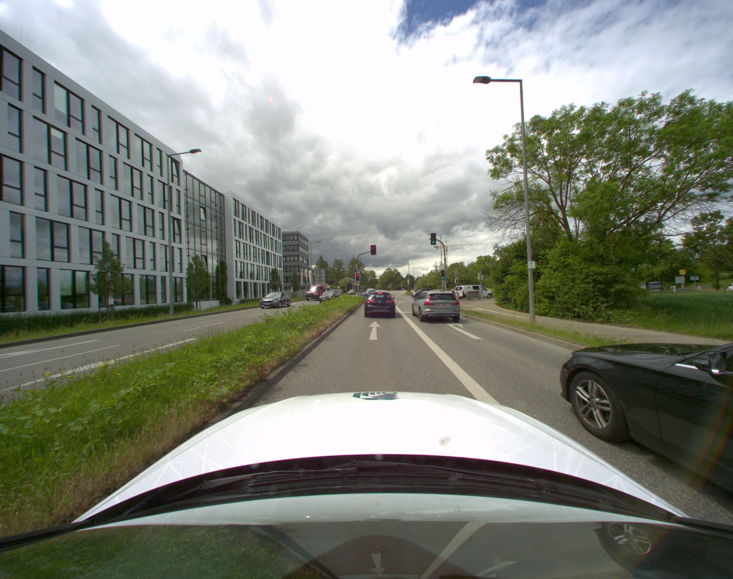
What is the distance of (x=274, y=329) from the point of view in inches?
299

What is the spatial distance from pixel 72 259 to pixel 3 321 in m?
6.58

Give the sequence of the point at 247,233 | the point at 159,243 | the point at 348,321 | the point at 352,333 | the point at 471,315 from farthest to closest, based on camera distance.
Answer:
1. the point at 247,233
2. the point at 159,243
3. the point at 471,315
4. the point at 348,321
5. the point at 352,333

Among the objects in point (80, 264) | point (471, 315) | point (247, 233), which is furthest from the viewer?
point (247, 233)

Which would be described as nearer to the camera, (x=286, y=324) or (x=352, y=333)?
(x=286, y=324)

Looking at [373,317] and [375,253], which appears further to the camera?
[375,253]

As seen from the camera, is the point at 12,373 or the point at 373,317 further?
the point at 373,317

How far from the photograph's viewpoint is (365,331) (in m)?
10.1

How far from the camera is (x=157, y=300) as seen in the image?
29.5 meters

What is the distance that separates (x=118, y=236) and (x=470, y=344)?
1267 inches

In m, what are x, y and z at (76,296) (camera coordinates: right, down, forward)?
(-23.19, 0.64, 21.53)

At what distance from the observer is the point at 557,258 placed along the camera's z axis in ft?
56.3

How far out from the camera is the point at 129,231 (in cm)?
2669

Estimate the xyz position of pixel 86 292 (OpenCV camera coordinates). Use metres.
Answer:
(-23.35, 0.36, 22.49)

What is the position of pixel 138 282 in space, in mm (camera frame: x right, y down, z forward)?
(-23042, -564, 27049)

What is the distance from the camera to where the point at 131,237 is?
87.2ft

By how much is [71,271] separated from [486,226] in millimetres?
32488

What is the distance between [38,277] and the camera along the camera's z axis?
19.2 metres

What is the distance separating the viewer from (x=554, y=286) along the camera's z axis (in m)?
16.2

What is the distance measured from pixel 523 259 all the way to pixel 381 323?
14795 mm

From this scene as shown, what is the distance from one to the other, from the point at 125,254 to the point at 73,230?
462 cm

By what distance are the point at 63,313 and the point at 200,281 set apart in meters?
10.1

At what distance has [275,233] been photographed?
6601 cm
